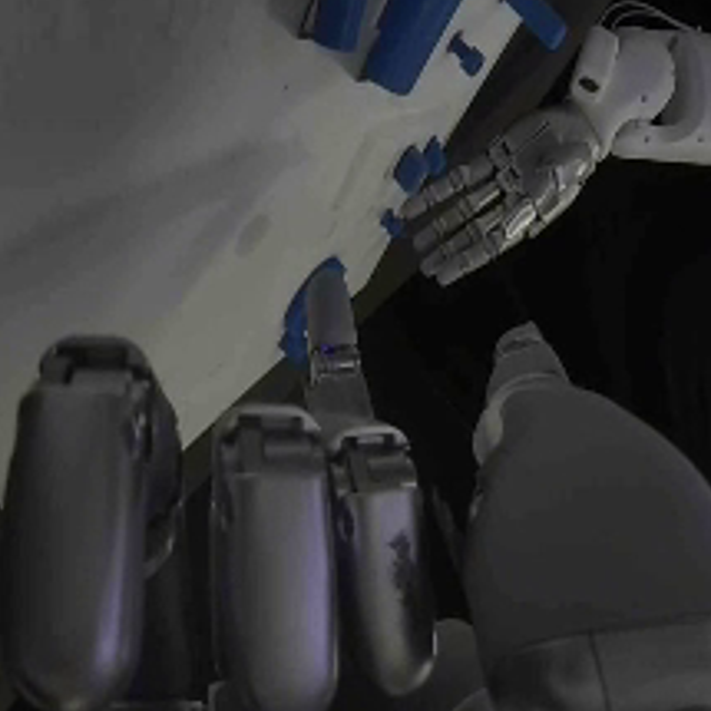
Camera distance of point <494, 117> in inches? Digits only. 19.2
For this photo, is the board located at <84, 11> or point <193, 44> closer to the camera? board located at <84, 11>
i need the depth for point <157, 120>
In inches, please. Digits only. 4.9
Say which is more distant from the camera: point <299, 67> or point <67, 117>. point <299, 67>
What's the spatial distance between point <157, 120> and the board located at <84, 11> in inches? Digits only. 1.7
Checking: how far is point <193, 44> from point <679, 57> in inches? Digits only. 18.2
